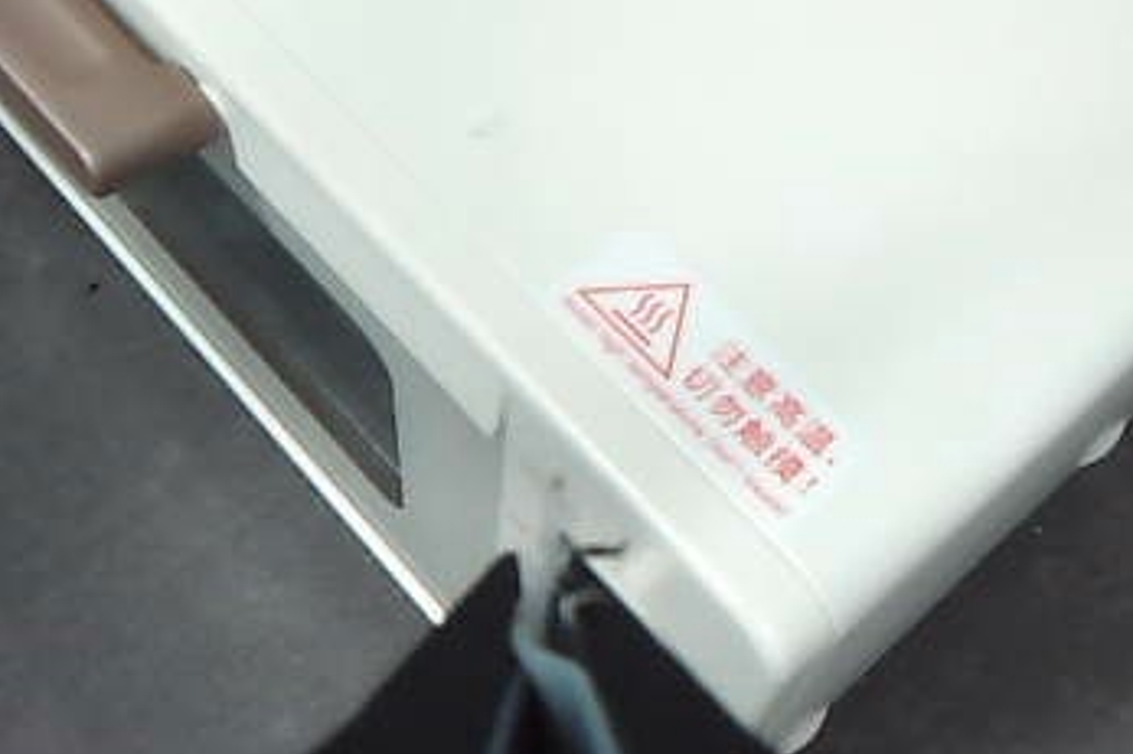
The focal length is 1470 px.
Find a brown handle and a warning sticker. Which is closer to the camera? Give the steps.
Brown handle: at (115, 112), depth: about 26.4 cm
Warning sticker: at (719, 390), depth: about 23.0 cm
Depths: 23.0 < 26.4
Closer: warning sticker
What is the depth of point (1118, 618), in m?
0.43
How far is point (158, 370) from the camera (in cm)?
44.8
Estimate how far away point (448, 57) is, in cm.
25.9
